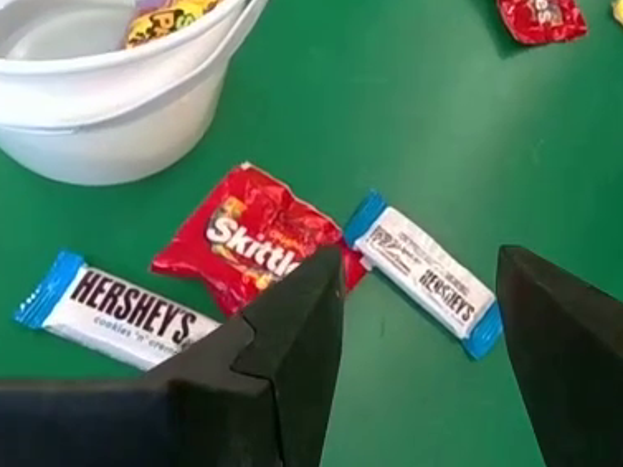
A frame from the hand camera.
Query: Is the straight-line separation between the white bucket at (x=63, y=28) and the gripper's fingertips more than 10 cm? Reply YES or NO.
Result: YES
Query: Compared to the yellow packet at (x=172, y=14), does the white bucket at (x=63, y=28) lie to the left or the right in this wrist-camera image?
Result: Left
